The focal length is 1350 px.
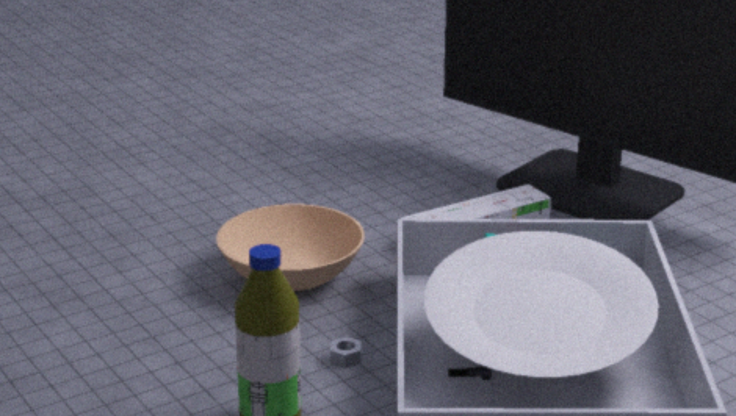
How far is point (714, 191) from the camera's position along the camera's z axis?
1.83 meters

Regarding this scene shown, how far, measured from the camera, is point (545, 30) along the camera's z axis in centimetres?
179.1

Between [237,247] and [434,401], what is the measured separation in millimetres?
371

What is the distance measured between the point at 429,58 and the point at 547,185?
0.57 meters

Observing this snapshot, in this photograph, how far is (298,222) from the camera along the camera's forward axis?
1.67m

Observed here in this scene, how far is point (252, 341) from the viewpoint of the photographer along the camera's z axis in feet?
4.20

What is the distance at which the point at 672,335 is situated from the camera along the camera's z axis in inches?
56.34

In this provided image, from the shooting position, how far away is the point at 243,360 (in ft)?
4.26

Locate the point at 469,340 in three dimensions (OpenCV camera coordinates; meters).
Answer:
(0.103, 0.135, 1.372)

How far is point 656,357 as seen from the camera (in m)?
1.44

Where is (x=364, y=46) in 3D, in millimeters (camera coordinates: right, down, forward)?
(-7, -287, 2389)

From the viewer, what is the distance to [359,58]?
2.33 metres

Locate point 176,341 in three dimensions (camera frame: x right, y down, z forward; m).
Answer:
(-0.208, 0.145, 1.482)

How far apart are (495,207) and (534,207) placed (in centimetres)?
5.5

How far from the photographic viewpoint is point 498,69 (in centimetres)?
186.6
